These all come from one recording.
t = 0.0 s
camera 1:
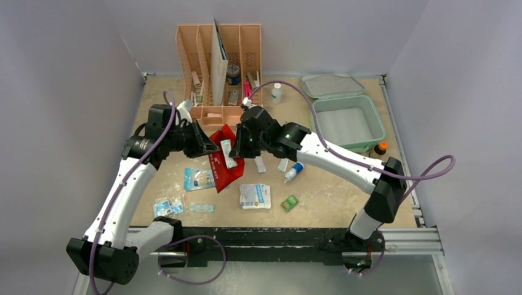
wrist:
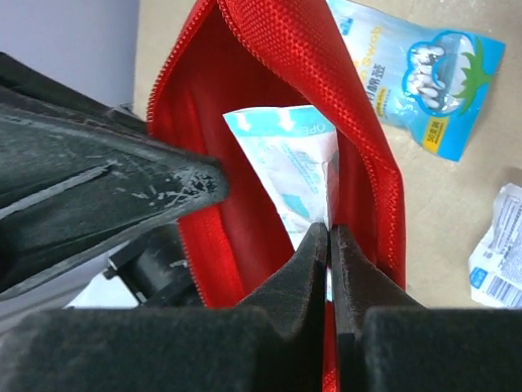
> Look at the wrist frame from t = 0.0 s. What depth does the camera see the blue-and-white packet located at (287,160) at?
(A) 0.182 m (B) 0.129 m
B
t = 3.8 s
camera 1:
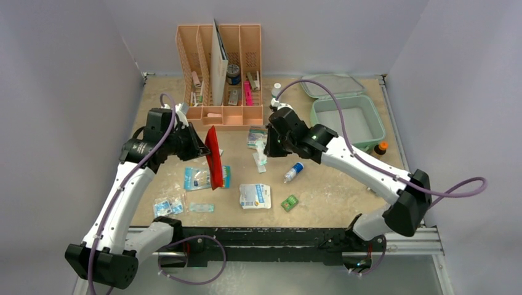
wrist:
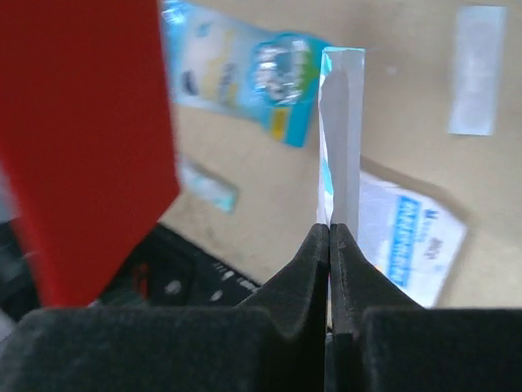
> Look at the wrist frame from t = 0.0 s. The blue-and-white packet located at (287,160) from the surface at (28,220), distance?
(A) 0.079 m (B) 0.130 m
A
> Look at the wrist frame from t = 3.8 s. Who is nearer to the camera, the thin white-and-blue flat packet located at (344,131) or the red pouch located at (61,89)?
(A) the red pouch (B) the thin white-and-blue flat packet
B
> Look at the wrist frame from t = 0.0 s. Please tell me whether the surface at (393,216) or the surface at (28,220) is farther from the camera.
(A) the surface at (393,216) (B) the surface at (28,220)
B
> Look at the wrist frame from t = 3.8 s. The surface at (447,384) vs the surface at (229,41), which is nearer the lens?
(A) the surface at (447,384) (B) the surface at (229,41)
A
